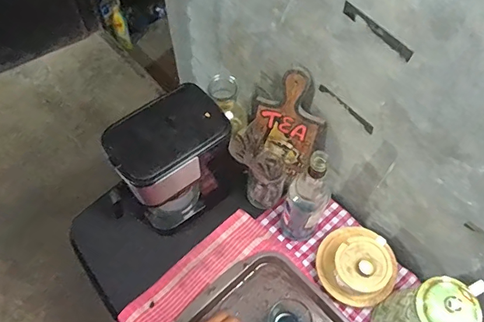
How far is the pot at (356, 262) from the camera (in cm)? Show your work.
Edges: (314, 265), (398, 265)
Actual span ≈ 15.7 cm
Apparent span = 398 - 314 = 84 px
Focal length ≈ 430 px
Depth = focal length · actual span / apparent span = 430 · 15.7 / 84 = 80.4 cm
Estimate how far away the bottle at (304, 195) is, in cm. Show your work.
Edges: (326, 153), (289, 239)
Actual span ≈ 17.1 cm
Apparent span = √((326 - 289)² + (239 - 153)²) = 94 px
Depth = focal length · actual span / apparent span = 430 · 17.1 / 94 = 78.2 cm
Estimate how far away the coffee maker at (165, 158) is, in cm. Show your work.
Edges: (124, 185), (228, 118)
Actual span ≈ 23.3 cm
Apparent span = √((228 - 124)² + (185 - 118)²) = 124 px
Depth = focal length · actual span / apparent span = 430 · 23.3 / 124 = 80.8 cm
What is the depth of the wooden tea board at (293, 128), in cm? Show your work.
Edges: (252, 97), (306, 164)
Actual span ≈ 16.7 cm
Apparent span = √((306 - 252)² + (164 - 97)²) = 86 px
Depth = focal length · actual span / apparent span = 430 · 16.7 / 86 = 83.5 cm
